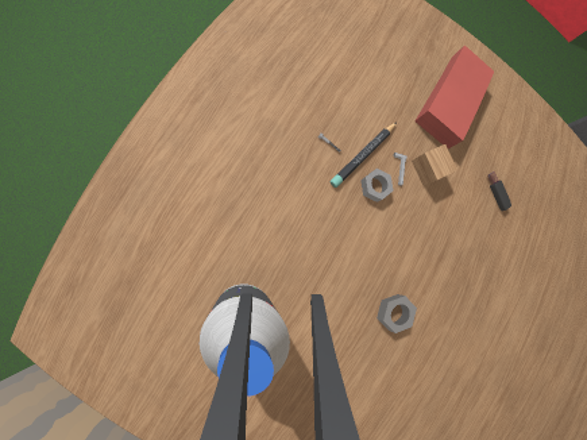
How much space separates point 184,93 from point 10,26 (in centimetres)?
191.8

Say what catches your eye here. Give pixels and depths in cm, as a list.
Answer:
- pencil (360,157): 39.0 cm
- hex key (402,166): 40.2 cm
- nut (404,317): 37.7 cm
- plug (499,192): 41.2 cm
- bottle (262,331): 20.2 cm
- block (433,165): 37.7 cm

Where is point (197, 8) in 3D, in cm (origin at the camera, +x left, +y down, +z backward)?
(45.0, -101.6, -138.0)

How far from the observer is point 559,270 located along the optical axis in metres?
0.436

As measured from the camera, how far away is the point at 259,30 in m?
0.402

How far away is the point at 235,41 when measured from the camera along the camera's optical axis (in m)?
0.395

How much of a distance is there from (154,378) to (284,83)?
0.383m

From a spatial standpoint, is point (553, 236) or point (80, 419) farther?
point (553, 236)

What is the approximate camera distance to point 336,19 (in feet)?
1.381

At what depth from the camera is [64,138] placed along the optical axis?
1.225 meters

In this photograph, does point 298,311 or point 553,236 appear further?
point 553,236

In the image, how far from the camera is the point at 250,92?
1.279 ft

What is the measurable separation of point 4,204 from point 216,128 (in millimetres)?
1430

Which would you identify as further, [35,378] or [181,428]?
[35,378]

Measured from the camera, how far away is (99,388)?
0.324 m

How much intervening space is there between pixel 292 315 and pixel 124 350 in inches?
7.74

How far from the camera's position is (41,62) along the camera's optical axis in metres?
1.237

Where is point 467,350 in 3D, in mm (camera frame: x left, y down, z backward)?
(-235, 174, -396)
